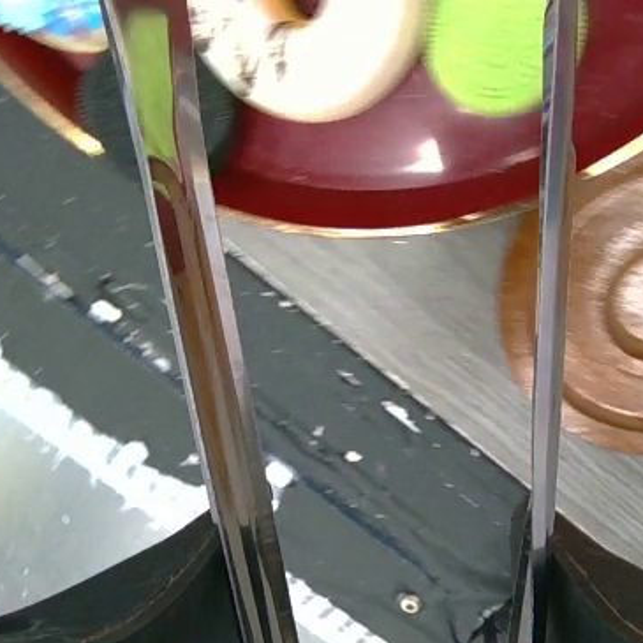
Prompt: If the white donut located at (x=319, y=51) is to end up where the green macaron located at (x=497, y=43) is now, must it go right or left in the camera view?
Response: right

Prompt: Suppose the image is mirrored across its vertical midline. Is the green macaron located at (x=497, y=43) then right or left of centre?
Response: left

